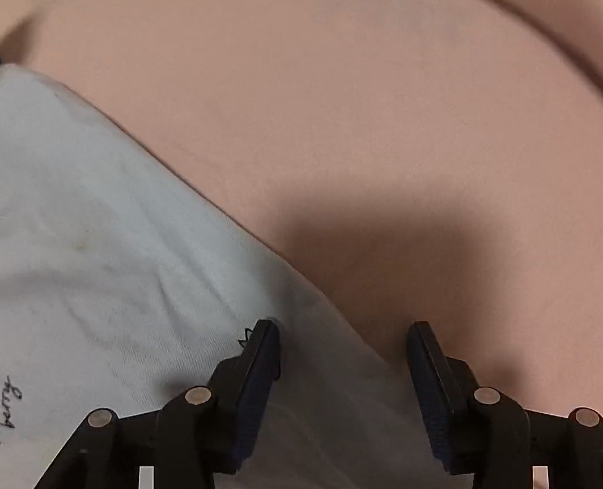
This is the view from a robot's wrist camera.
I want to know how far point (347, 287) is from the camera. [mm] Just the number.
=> 97
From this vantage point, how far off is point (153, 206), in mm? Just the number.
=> 103
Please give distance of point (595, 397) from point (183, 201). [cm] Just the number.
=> 15.9
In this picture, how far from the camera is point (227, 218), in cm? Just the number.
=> 10.3
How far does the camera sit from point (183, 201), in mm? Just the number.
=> 104
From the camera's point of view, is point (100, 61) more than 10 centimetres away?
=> yep
